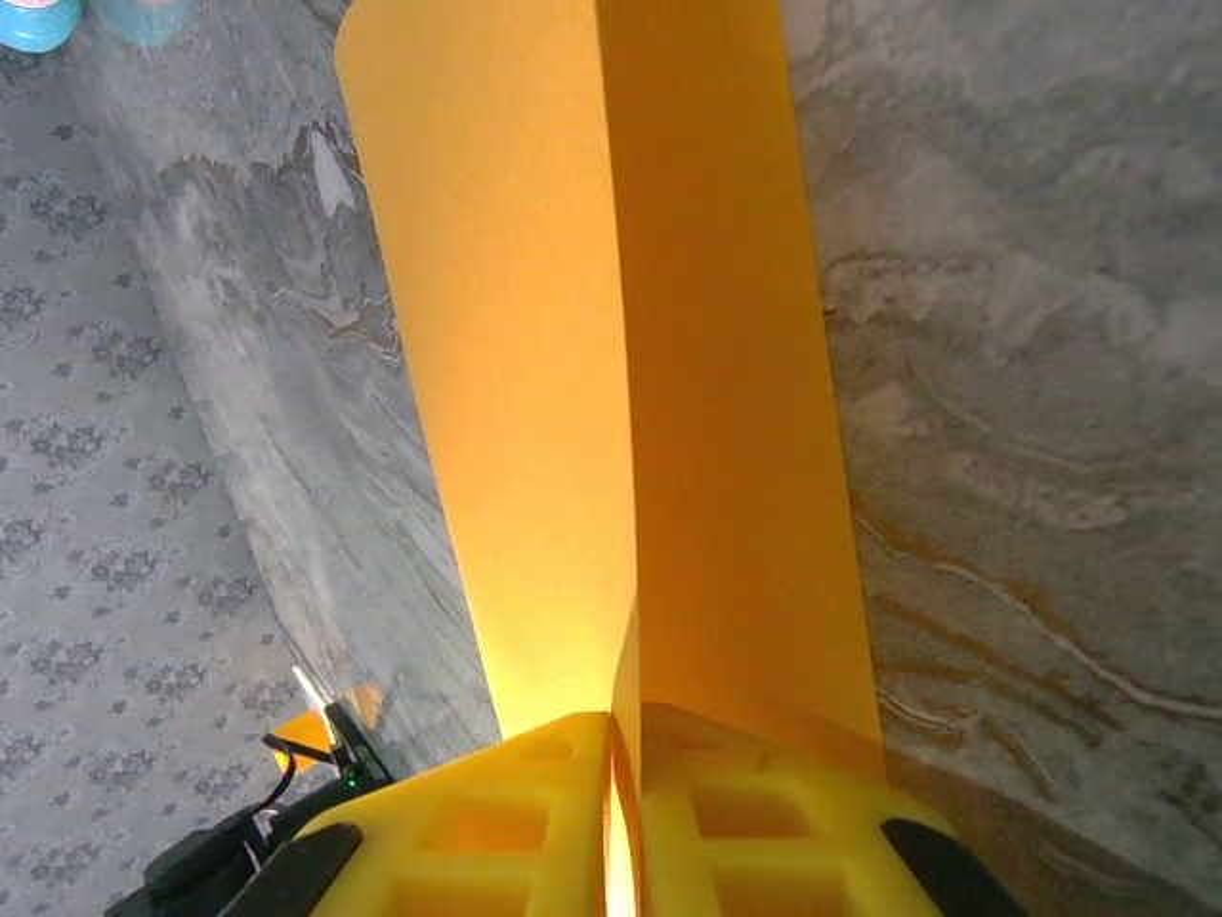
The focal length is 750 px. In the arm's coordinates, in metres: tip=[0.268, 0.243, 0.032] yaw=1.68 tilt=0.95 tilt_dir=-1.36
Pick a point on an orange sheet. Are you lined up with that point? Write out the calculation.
Orange sheet: at (554, 344)
Where the gripper would land if it went straight down: (730, 675)
Offset right in the picture ≈ -0.029 m
Offset up in the picture ≈ 0.041 m
Picture right, in the arm's axes = (cos(yaw), sin(yaw)) = (cos(1.68), sin(1.68)) = (-0.109, 0.994)
Picture up, in the arm's axes = (-sin(yaw), cos(yaw)) = (-0.994, -0.109)
Move = offset right * picture right + offset up * picture up = -0.029 * (-0.109, 0.994) + 0.041 * (-0.994, -0.109) = (-0.038, -0.033) m
Target = tip + move = (0.268, 0.243) + (-0.038, -0.033) = (0.230, 0.210) m
Distance to move = sqrt((-0.038)^2 + (-0.033)^2) = 0.050 m
Lined up (within 0.02 m)? 0.050 >= 0.02, so no
